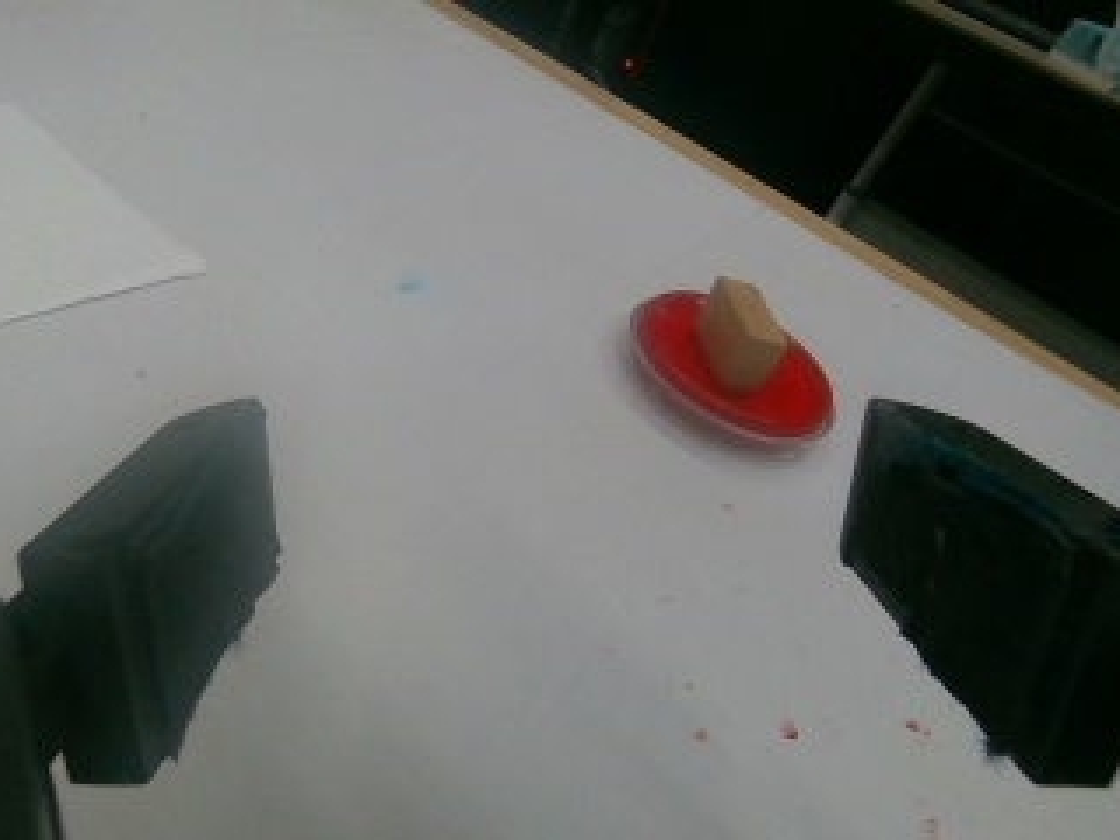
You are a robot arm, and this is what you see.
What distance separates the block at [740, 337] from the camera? 246 mm
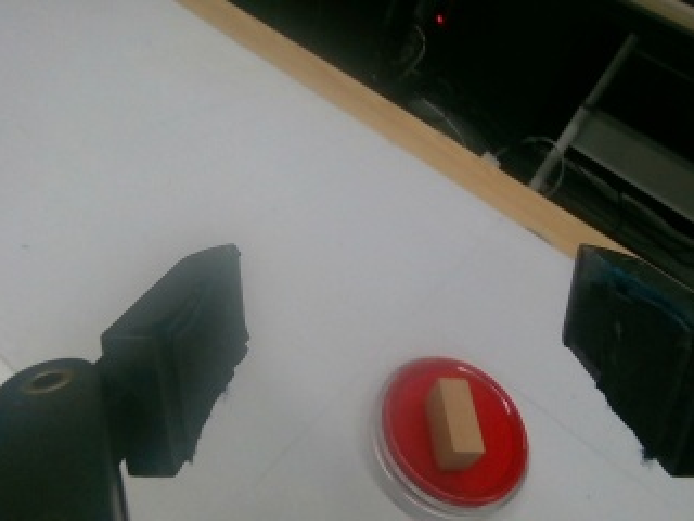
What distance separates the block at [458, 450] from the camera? 200 mm
